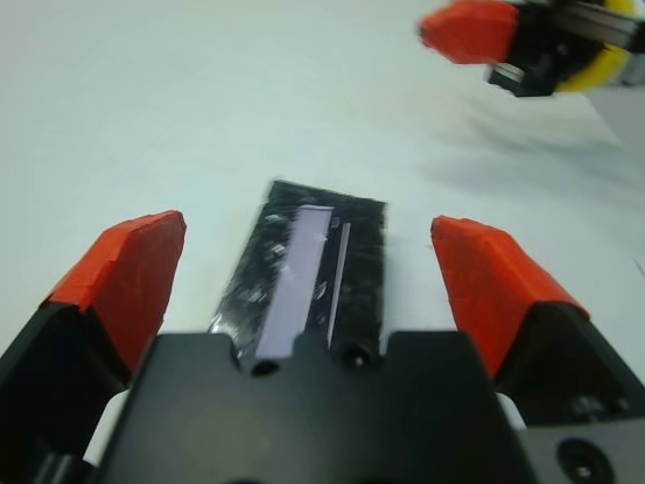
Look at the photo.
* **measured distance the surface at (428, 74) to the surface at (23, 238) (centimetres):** 37.5
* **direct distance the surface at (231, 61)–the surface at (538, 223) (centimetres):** 32.2
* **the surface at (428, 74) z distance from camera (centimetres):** 37.7
